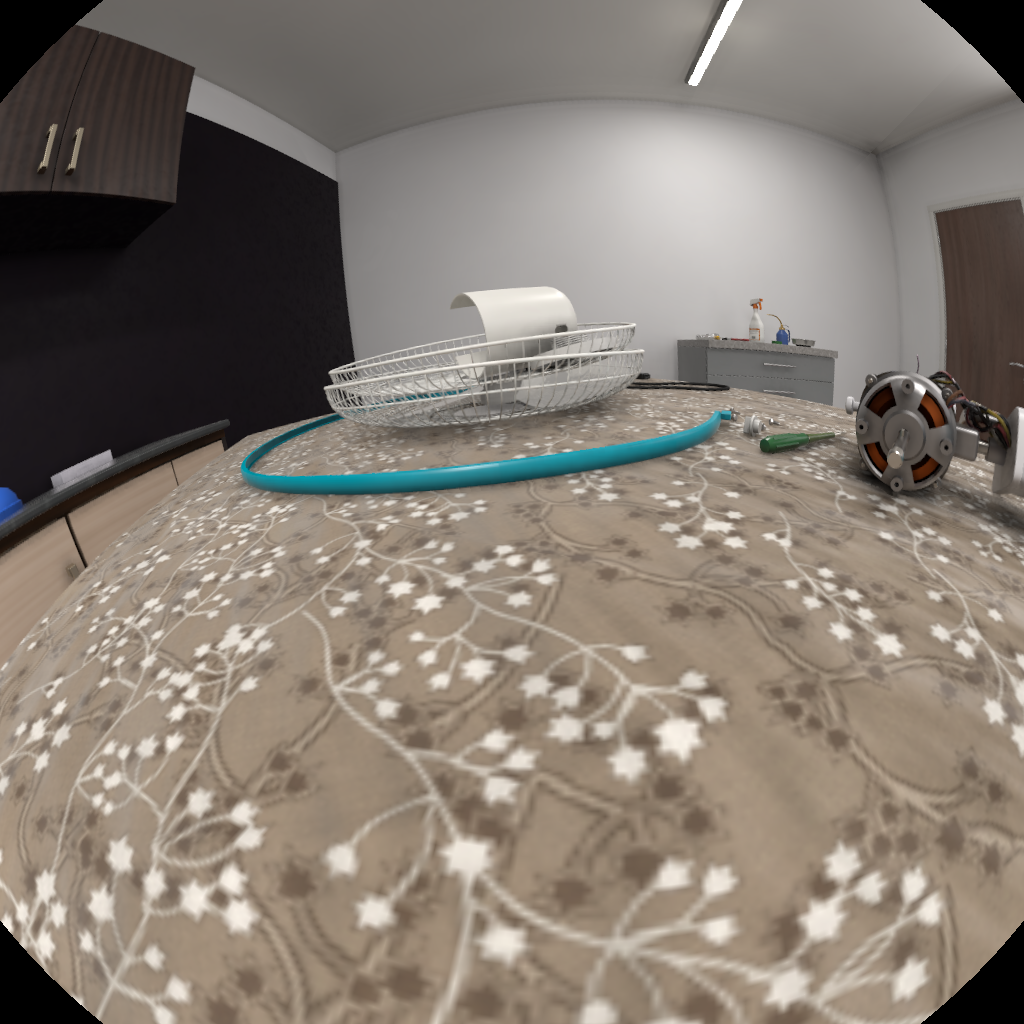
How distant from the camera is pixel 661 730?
7.7 centimetres

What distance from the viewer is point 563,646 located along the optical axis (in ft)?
0.36

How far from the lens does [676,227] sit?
1.81 metres

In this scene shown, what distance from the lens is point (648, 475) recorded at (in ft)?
0.78

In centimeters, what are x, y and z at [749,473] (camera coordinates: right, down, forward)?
(15.6, -2.5, 22.6)

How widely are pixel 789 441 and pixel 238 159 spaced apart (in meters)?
2.40

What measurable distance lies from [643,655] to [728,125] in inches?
125.34

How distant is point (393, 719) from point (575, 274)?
2477 millimetres

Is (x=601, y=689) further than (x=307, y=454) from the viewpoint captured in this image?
No

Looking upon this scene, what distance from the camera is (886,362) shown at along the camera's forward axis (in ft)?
6.00

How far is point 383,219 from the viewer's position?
6.552 feet

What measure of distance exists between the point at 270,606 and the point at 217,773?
83 millimetres

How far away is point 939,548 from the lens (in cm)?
11.2

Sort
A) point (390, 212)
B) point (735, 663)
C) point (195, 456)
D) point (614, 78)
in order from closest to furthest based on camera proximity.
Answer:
1. point (735, 663)
2. point (195, 456)
3. point (614, 78)
4. point (390, 212)

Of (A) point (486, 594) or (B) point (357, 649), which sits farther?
(A) point (486, 594)

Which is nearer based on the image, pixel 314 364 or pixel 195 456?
pixel 195 456

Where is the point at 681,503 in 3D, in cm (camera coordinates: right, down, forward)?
(8.9, -0.4, 19.5)

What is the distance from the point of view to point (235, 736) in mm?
80

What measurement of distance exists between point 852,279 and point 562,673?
326.9 cm

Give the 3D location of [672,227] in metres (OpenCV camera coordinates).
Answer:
(0.971, -1.721, 1.818)

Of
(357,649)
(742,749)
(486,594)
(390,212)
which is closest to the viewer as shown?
(742,749)

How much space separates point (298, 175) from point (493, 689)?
9.084 ft

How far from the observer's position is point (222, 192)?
1.02m
